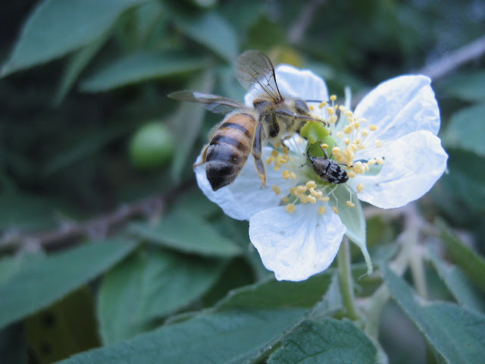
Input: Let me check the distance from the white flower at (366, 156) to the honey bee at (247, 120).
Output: 13 millimeters
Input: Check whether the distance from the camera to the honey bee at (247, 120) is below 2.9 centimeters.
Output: no
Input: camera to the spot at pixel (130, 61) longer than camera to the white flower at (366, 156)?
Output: yes
